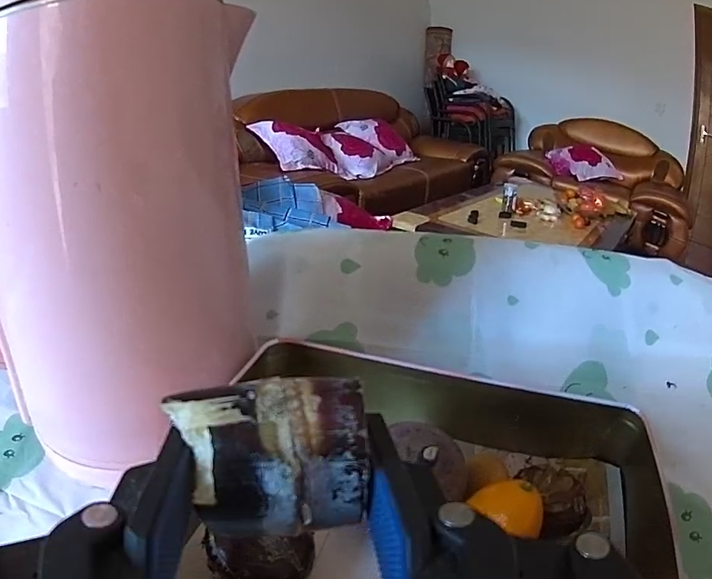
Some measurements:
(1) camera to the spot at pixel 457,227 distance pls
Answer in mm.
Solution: ~1620mm.
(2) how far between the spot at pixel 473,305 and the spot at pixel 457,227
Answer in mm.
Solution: ~1352mm.
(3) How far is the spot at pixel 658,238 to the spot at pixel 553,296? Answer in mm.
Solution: ~3104mm.
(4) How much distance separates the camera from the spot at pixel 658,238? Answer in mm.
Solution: ~2709mm.
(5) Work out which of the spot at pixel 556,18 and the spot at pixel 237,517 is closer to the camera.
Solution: The spot at pixel 237,517.
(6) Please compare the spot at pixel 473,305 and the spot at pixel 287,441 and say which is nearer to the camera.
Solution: The spot at pixel 287,441.
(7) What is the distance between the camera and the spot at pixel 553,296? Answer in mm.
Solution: ~319mm.
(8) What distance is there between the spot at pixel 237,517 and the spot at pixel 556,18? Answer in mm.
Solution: ~4598mm.
